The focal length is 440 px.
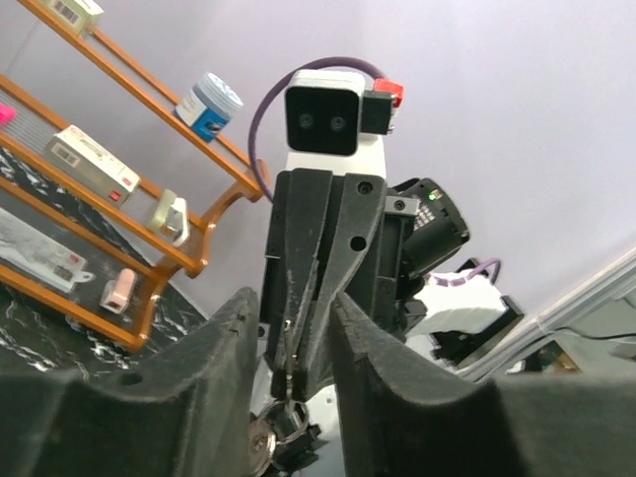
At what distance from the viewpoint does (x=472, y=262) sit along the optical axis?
1.795ft

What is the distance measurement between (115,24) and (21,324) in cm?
53.5

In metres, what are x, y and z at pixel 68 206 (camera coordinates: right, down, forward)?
(-0.434, -0.056, 0.741)

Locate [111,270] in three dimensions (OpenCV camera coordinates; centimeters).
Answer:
(-33.3, 5.1, 68.9)

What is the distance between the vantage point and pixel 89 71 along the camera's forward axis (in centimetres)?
78.3

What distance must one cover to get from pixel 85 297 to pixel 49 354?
0.338 ft

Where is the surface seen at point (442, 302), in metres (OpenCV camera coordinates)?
(0.123, 0.064, 0.439)

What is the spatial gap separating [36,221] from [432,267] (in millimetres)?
591

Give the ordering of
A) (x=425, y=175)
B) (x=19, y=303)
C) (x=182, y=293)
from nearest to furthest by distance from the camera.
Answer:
(x=19, y=303)
(x=425, y=175)
(x=182, y=293)

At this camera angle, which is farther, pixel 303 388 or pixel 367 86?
pixel 367 86

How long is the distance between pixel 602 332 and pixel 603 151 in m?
0.318

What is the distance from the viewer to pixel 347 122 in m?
0.247

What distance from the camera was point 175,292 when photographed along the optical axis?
2.629 ft

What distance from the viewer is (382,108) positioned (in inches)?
9.71

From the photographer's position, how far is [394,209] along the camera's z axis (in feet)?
0.793

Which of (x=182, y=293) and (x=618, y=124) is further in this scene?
(x=182, y=293)

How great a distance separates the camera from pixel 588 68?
0.721m

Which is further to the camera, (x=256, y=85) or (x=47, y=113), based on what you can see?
(x=256, y=85)

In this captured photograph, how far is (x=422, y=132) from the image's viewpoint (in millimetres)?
765

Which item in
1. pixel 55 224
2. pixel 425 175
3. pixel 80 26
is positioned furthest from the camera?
pixel 425 175

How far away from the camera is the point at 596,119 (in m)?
0.742

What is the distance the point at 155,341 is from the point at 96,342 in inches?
22.54

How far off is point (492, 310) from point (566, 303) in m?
0.403
